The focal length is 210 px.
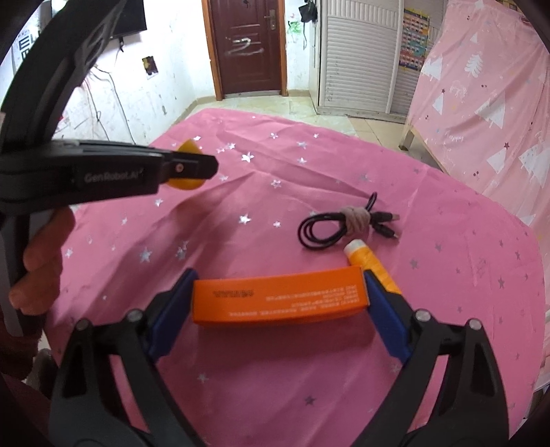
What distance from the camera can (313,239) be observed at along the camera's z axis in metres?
0.14

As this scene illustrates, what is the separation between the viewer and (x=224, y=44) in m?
1.82

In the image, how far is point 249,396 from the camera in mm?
82

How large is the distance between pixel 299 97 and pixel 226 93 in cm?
93.5

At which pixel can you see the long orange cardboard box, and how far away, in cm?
(278, 301), 9.7 cm

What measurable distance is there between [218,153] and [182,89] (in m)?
2.45

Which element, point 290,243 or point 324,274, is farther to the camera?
point 290,243

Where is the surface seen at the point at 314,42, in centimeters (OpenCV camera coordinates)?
(33.3, -165.1, 148.2)

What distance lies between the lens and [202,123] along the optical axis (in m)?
0.28

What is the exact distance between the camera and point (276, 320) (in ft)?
0.31

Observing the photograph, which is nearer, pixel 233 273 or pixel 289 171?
pixel 233 273

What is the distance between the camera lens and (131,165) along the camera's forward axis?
0.212 feet

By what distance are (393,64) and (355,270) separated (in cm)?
221.7

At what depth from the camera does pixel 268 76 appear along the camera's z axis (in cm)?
216.0

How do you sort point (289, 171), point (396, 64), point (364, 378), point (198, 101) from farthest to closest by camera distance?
1. point (198, 101)
2. point (396, 64)
3. point (289, 171)
4. point (364, 378)

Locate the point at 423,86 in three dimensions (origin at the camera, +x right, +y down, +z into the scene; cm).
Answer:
(104.9, -94.5, 105.2)

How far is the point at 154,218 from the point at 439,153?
1492 mm

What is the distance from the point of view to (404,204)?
0.17 m

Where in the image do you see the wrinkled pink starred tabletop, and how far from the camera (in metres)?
[343, 179], 0.187 metres
